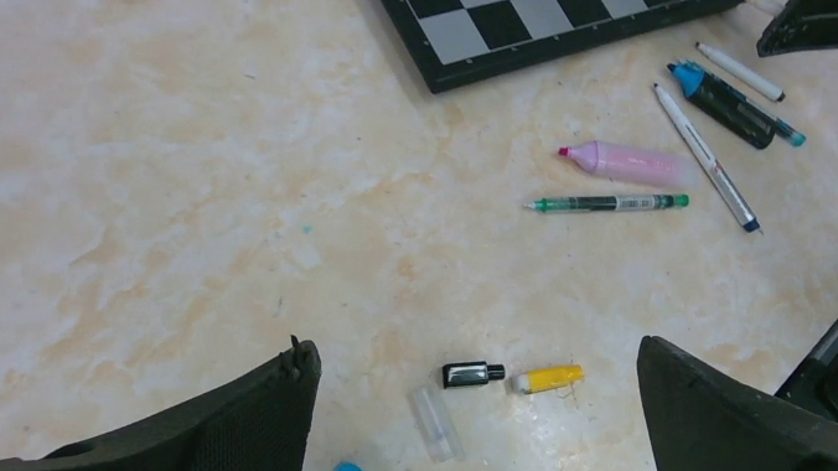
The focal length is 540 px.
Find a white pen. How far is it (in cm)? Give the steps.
Position in the image: (738, 206)
Endpoints: (657, 85), (754, 230)
Apparent size = √((754 − 657)² + (230 − 85)²) = 174 px
Physical size ≈ 12.9 cm
Depth = focal length × physical size / apparent size = 540 × 12.9 / 174 = 40.0 cm
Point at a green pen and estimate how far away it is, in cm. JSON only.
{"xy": [625, 201], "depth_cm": 35.7}
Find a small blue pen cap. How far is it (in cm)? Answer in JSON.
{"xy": [691, 76], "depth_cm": 40.3}
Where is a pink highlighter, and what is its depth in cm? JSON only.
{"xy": [665, 170], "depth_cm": 36.9}
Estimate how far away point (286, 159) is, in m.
0.312
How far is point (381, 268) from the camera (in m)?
0.308
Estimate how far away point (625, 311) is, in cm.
34.3
